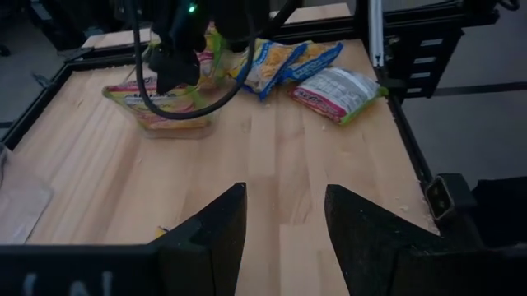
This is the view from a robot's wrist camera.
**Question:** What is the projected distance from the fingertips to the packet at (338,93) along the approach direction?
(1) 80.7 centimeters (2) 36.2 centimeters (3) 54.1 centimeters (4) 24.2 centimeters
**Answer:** 2

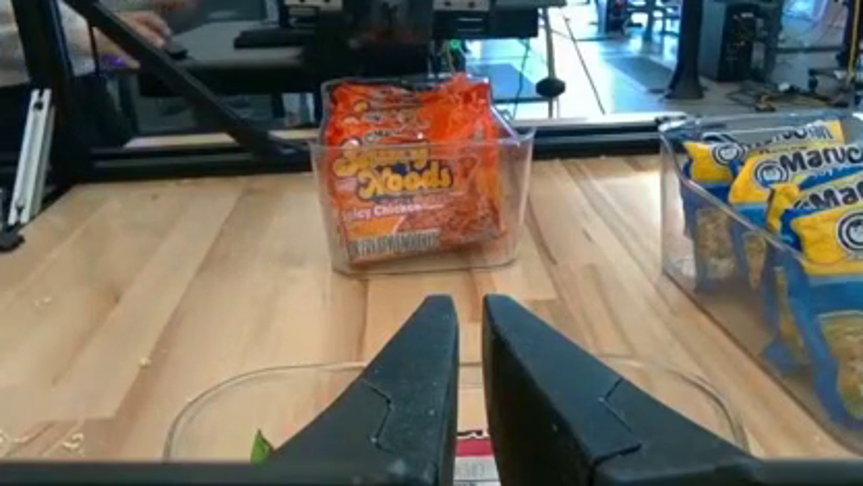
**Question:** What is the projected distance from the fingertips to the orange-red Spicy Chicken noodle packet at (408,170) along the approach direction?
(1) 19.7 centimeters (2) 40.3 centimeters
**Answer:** 2

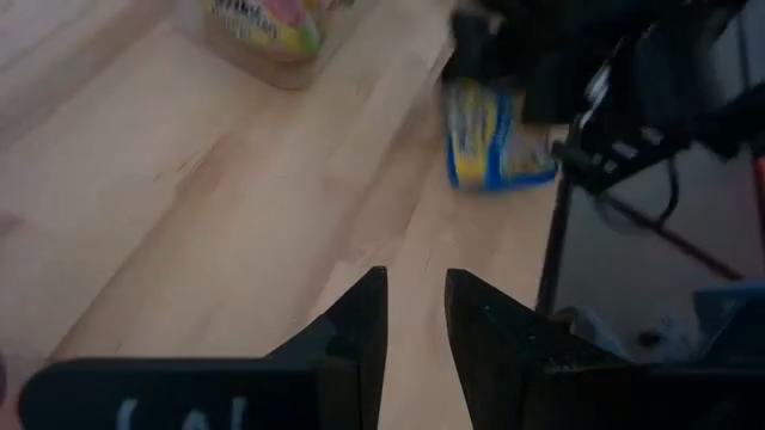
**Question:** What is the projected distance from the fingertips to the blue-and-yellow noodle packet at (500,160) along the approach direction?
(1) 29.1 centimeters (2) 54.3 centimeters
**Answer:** 1

